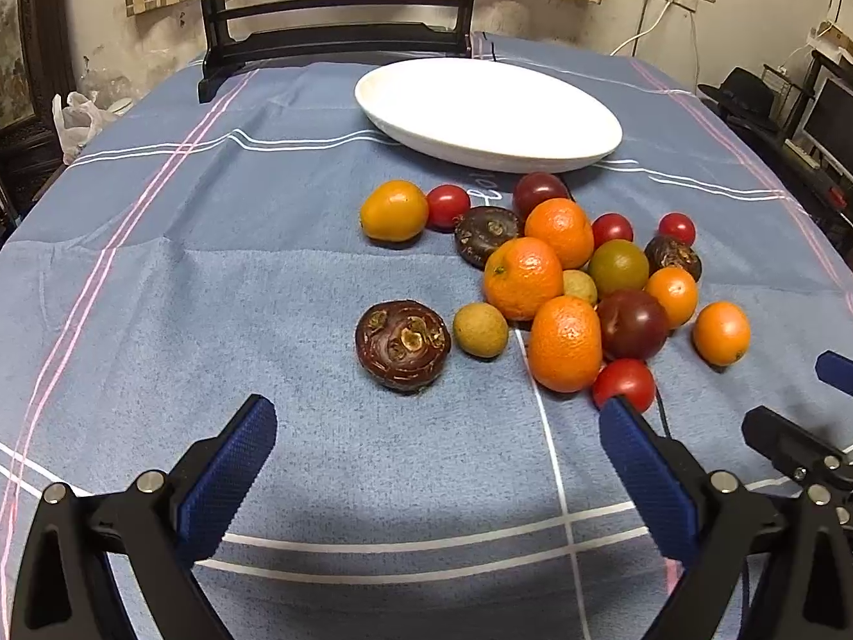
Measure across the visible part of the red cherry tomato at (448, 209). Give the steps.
Real size ≈ 3.0 cm
Edges: (448, 184), (448, 230)
Size in pixels = 230 − 184 = 46 px
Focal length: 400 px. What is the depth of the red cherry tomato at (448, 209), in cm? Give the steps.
Distance from the camera = focal length × real size ÷ size in pixels = 400 × 3.0 ÷ 46 = 26.1 cm
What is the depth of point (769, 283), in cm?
25.0
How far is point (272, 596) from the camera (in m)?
0.108
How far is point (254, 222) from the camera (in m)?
0.243
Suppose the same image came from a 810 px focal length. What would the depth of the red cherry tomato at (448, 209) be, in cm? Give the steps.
Distance from the camera = focal length × real size ÷ size in pixels = 810 × 3.0 ÷ 46 = 52.8 cm
